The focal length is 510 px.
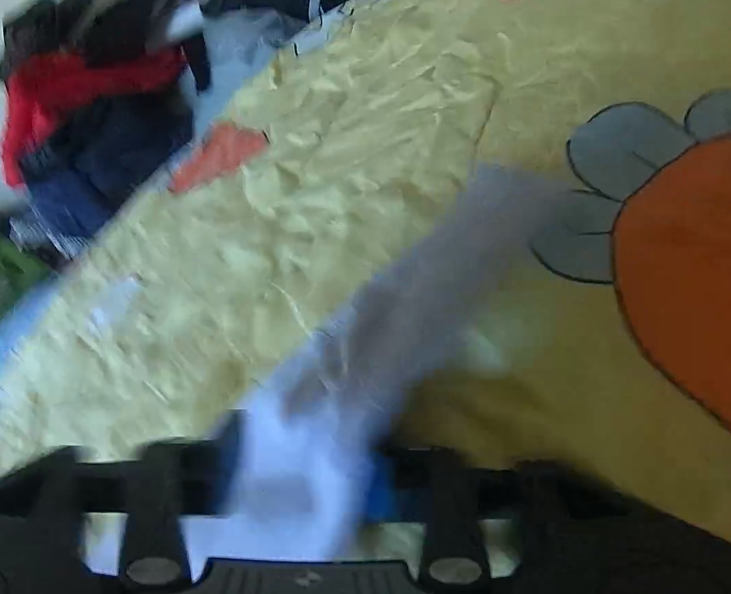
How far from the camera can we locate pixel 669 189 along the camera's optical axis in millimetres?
130

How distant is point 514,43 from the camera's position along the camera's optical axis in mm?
228

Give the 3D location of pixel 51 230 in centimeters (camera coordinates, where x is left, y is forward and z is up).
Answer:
(88.3, 125.0, 19.3)

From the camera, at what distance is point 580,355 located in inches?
4.78

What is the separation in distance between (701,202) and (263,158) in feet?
0.94

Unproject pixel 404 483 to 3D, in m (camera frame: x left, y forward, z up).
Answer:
(-0.008, 0.097, -0.037)

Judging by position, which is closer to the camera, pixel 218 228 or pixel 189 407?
pixel 189 407

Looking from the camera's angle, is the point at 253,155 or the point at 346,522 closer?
the point at 346,522

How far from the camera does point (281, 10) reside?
1.40 metres

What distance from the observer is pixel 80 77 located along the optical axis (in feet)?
3.76

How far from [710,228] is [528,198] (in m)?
0.06

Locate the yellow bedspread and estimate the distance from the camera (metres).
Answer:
(327, 129), 0.306 metres

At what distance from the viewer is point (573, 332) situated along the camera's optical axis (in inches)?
4.97

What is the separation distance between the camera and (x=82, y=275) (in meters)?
0.48

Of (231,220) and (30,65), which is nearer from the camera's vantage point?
(231,220)

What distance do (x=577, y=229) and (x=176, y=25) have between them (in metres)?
1.48

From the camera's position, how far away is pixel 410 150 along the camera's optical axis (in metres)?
0.23

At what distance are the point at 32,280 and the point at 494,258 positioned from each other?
228.1 centimetres
